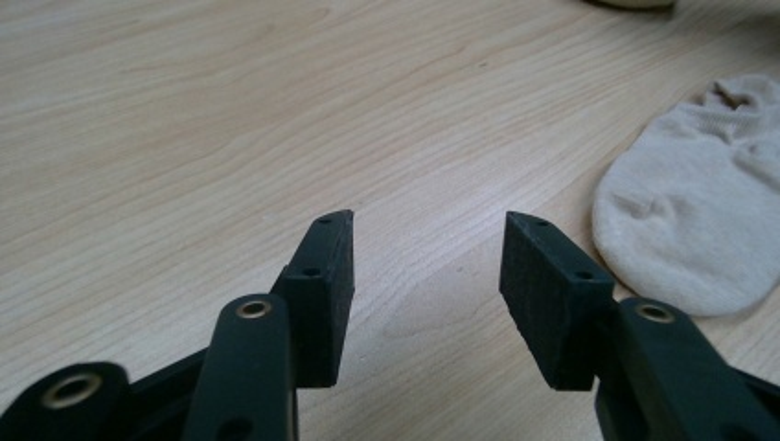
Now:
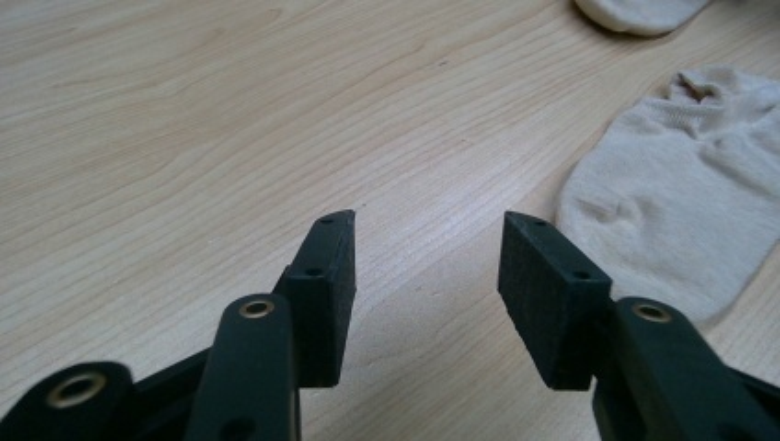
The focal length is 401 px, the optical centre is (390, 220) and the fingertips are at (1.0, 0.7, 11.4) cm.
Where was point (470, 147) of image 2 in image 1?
[509, 143]
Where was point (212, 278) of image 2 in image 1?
[268, 249]
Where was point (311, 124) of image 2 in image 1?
[358, 115]
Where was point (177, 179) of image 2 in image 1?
[233, 159]
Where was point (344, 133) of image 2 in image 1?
[390, 125]
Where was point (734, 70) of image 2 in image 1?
[770, 81]
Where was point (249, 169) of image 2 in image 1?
[300, 154]
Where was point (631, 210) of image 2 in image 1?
[665, 208]
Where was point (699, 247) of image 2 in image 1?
[732, 244]
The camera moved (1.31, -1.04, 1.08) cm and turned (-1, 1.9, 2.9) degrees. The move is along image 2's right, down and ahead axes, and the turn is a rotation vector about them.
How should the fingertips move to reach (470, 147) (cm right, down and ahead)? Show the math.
Same point in image 1: (509, 143)
Lens distortion: small
Without the rotation = (509, 143) rotated by (1, -1.9, -2.9) degrees = (491, 131)
Parallax in x = 491 - 470 = 21 px
Pixels from centre = 491 - 390 = 101 px
Depth = (focal length * move right - pixels from centre * move ahead) / parallax = (401 * 1.31 - 101 * 1.08) / 21 = (525.31 - 109.08) / 21 = 416.23 / 21 = 19.8 cm
Right of the camera = (x - centre x) * depth / focal length = (470 - 390) * 19.8 / 401 = 4.0 cm
Down from the camera = (y - centre y) * depth / focal length = (147 - 220) * 19.8 / 401 = -3.6 cm
From the fingertips = (right, down, depth) - fingertips = (4.0, -3.6, 19.8) - (1.0, 0.7, 11.4) = (3.0, -4.3, 8.4) cm
Would the fingertips close on that exact spot? no
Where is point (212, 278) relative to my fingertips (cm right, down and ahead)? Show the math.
Same point in image 1: (268, 249)
Lens distortion: small
Without the rotation = (268, 249) rotated by (1, -1.9, -2.9) degrees = (255, 249)
Parallax in x = 255 - 212 = 43 px
Pixels from centre = 255 - 390 = -135 px
Depth = (focal length * move right - pixels from centre * move ahead) / parallax = (401 * 1.31 - (-135) * 1.08) / 43 = (525.31 - (-145.8)) / 43 = 671.11 / 43 = 15.6 cm
Right of the camera = (x - centre x) * depth / focal length = (212 - 390) * 15.6 / 401 = -6.9 cm
Down from the camera = (y - centre y) * depth / focal length = (278 - 220) * 15.6 / 401 = 2.3 cm
From the fingertips = (right, down, depth) - fingertips = (-6.9, 2.3, 15.6) - (1.0, 0.7, 11.4) = (-7.9, 1.6, 4.2) cm
Would the fingertips close on that exact spot? no
